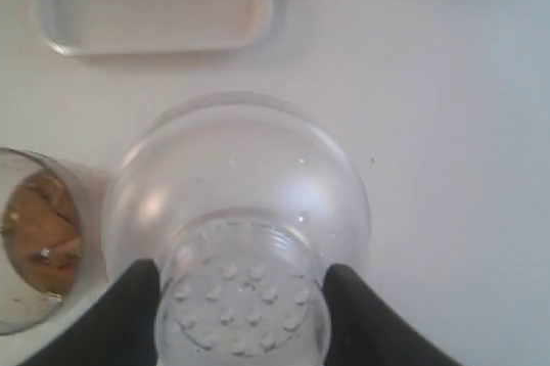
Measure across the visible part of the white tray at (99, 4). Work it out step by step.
Actual size ≈ 17.8 cm
Edges: (35, 5), (271, 5)
Apparent size = 271 - 35 = 236 px
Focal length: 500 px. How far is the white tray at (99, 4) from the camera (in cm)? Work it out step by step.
Depth = focal length * actual size / apparent size = 500 * 17.8 / 236 = 37.7 cm
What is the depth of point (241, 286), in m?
0.106
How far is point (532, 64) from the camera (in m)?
0.354
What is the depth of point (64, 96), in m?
0.382
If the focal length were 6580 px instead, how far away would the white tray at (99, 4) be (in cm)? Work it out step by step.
Depth = focal length * actual size / apparent size = 6580 * 17.8 / 236 = 496.3 cm
